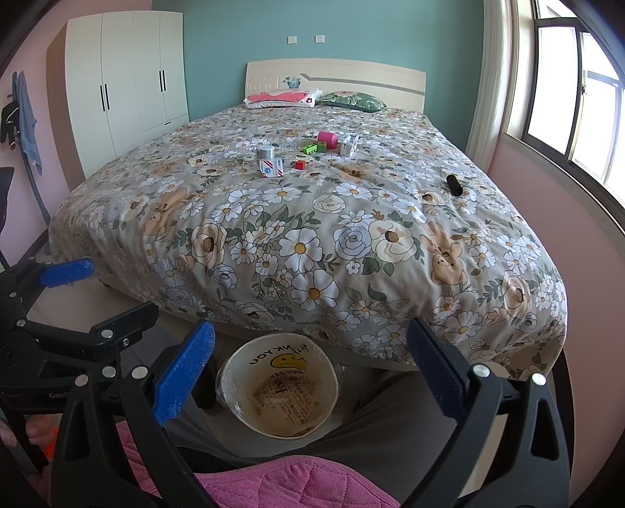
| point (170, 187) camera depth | 55.3 centimeters |
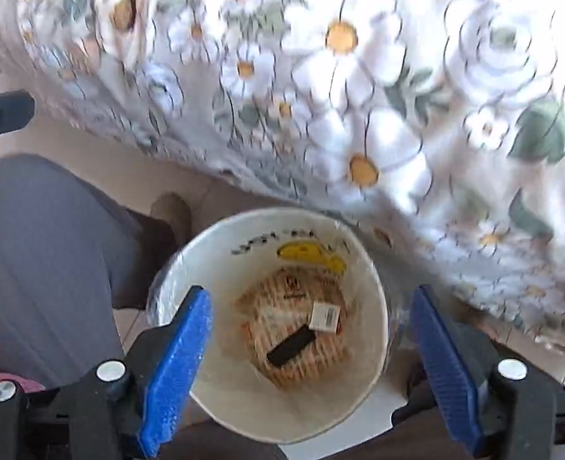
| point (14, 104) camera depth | 13.9 centimeters |
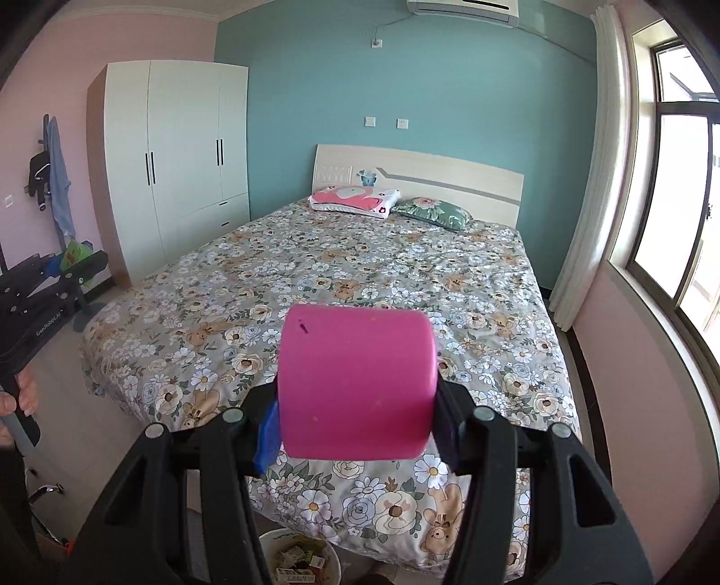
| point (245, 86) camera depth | 207.6 centimeters |
